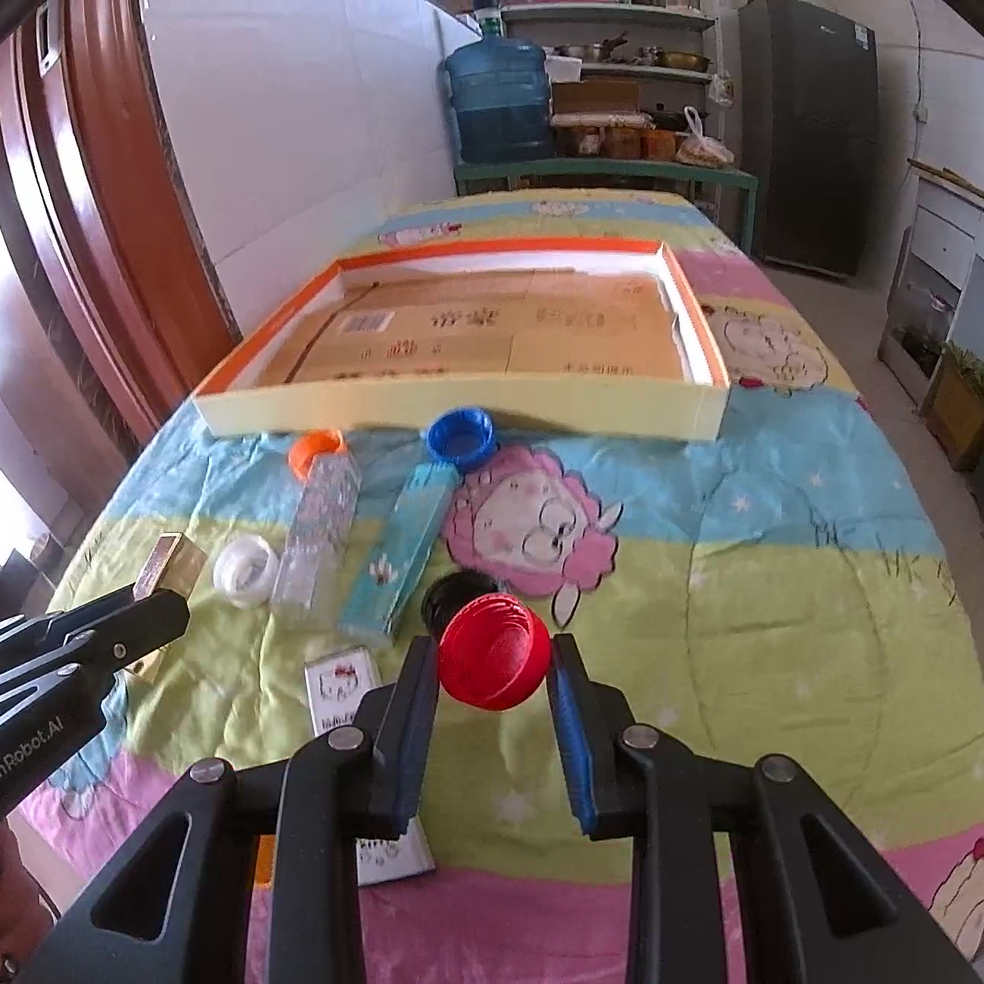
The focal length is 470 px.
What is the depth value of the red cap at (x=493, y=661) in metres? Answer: 0.107m
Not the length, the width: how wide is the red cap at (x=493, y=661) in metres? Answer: 0.026m
